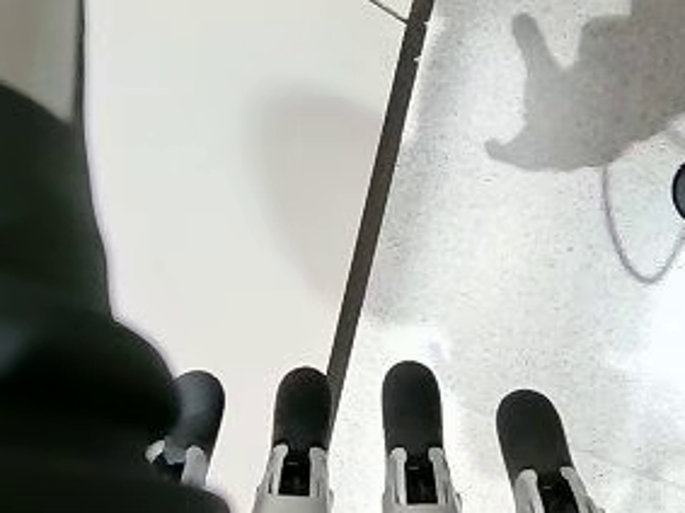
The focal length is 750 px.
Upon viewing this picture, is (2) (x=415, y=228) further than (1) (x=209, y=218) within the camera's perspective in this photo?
Yes

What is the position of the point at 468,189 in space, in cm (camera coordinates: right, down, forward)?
(10.9, -5.8, 65.7)

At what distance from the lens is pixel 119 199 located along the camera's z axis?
0.372m

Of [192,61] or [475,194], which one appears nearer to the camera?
[192,61]

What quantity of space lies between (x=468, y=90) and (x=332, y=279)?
0.654 ft

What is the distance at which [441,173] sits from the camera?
2.176 feet

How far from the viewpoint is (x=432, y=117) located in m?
0.663

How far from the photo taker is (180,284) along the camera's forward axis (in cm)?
43.8

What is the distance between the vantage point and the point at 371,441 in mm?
704

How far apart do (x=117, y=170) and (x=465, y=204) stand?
1.196 ft

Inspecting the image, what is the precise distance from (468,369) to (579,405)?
9.4cm

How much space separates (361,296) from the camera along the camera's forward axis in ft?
2.282

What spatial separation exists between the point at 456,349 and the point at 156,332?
31.7 centimetres

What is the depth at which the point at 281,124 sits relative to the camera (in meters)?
0.487

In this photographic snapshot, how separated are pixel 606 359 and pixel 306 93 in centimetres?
33.1

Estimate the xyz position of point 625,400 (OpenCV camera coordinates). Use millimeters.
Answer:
(228, 115, 626)

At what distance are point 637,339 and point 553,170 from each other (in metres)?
0.151

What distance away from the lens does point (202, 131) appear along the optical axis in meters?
0.414

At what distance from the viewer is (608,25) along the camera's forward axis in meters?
0.610

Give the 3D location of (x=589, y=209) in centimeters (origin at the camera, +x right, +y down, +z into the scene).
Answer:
(20.0, -3.9, 62.4)
